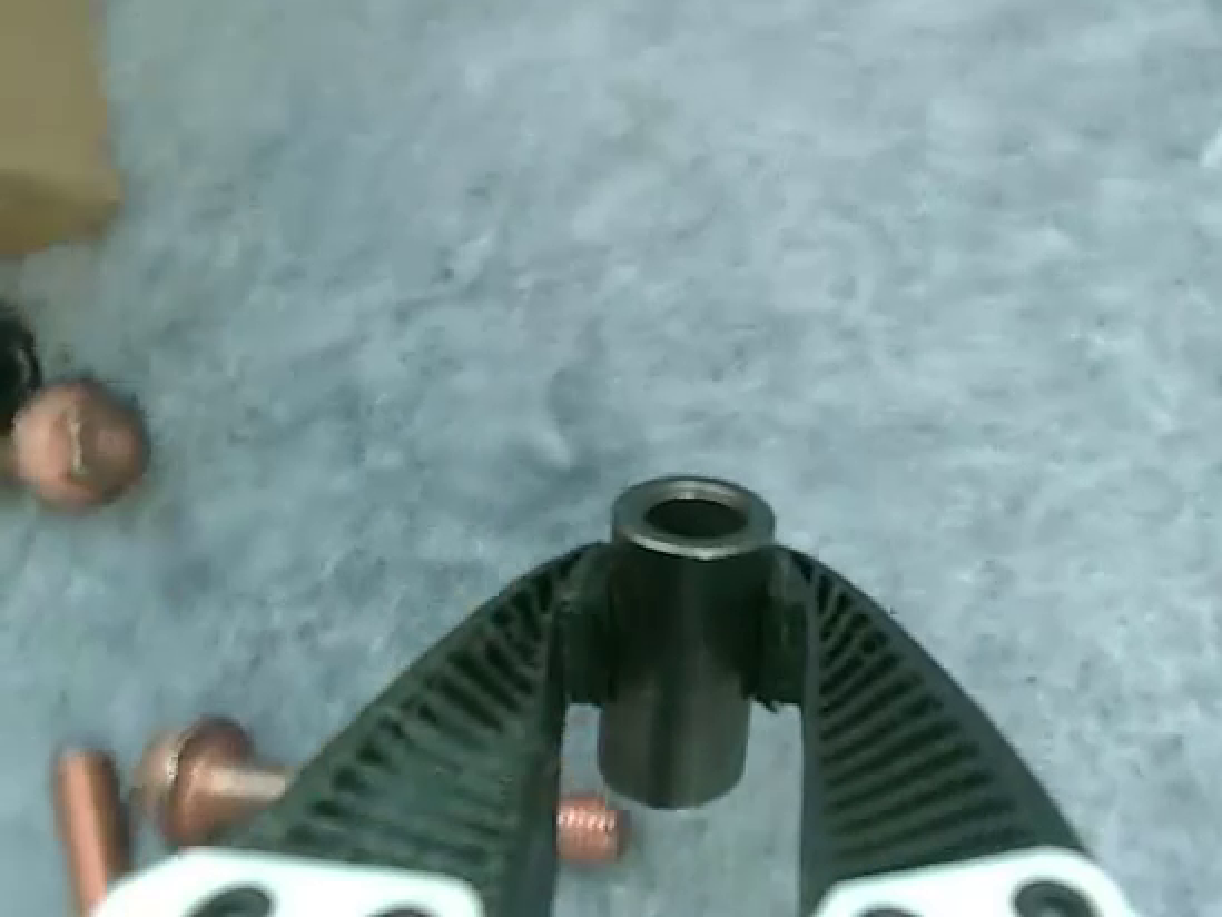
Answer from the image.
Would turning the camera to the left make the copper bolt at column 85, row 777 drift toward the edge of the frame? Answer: no
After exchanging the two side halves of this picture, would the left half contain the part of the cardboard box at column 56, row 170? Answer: no
